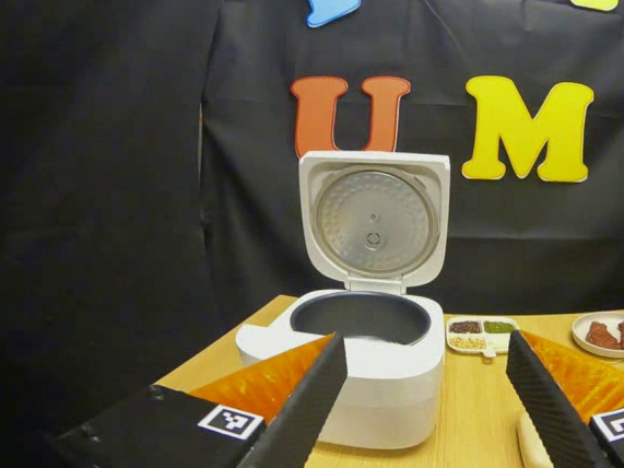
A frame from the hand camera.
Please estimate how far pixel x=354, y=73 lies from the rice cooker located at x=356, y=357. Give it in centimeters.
They're about 78.1 cm apart.
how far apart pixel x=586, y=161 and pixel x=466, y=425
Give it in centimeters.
Around 77.3 cm.
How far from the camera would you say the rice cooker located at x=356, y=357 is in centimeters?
Close to 34.6 cm.
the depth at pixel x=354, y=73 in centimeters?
Close to 82.4 cm.
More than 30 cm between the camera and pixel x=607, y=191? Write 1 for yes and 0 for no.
1
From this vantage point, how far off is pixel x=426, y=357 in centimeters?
Depth: 33.7 cm.
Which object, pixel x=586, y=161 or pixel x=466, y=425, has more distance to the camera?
That's pixel x=586, y=161.
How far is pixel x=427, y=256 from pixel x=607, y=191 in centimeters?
It comes to 58.2 cm.
